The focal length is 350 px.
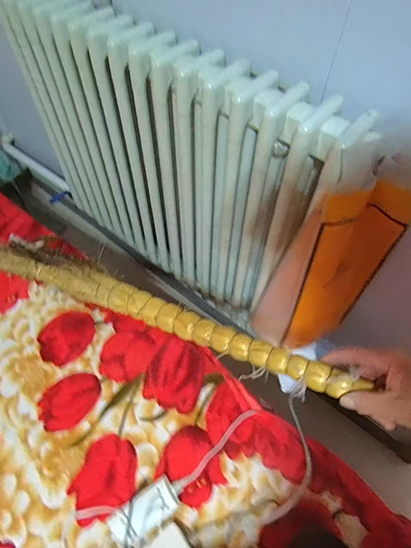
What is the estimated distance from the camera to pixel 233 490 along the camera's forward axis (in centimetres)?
67.6

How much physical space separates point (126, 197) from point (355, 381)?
68.9cm

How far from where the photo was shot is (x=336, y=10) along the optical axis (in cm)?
45.0

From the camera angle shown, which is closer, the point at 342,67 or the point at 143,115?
the point at 342,67

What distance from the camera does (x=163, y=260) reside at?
3.309ft

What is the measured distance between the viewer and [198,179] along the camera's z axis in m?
0.673

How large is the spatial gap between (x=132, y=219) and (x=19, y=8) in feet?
1.653

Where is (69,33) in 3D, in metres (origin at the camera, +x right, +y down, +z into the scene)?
(-0.238, -0.421, 0.594)

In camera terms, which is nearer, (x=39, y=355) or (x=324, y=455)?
(x=324, y=455)

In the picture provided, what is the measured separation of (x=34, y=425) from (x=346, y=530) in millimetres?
635

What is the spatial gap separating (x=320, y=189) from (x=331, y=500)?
22.67 inches

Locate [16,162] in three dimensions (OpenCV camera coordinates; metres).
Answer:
(-0.805, -0.474, 1.457)

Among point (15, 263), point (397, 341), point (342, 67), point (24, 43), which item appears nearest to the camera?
point (342, 67)

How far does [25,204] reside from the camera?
1.569 metres

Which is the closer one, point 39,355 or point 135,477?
point 135,477

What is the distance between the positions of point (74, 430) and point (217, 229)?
1.700ft

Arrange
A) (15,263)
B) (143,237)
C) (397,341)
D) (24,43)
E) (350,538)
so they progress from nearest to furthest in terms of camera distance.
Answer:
(15,263)
(350,538)
(24,43)
(397,341)
(143,237)

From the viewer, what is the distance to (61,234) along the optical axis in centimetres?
165.6

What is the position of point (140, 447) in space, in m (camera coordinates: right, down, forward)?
(-0.131, 0.349, 0.715)

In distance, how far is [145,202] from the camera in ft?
2.820

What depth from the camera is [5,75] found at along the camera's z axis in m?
1.326

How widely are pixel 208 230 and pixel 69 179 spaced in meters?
0.569

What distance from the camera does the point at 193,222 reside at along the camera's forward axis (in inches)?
31.06
